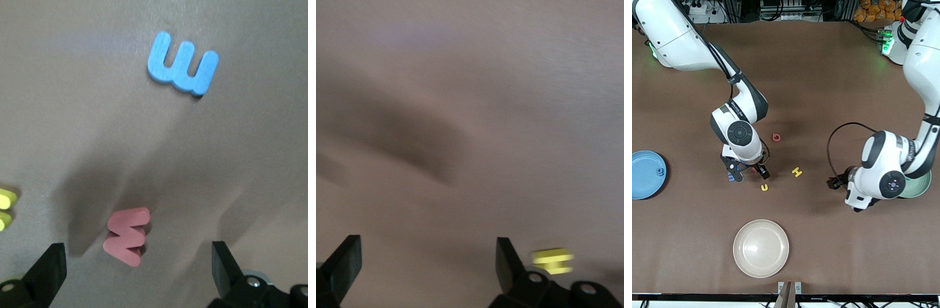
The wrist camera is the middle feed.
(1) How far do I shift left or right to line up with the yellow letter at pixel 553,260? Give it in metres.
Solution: right by 0.119 metres
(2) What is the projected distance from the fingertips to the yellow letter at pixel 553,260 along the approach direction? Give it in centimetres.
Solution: 8.0 centimetres
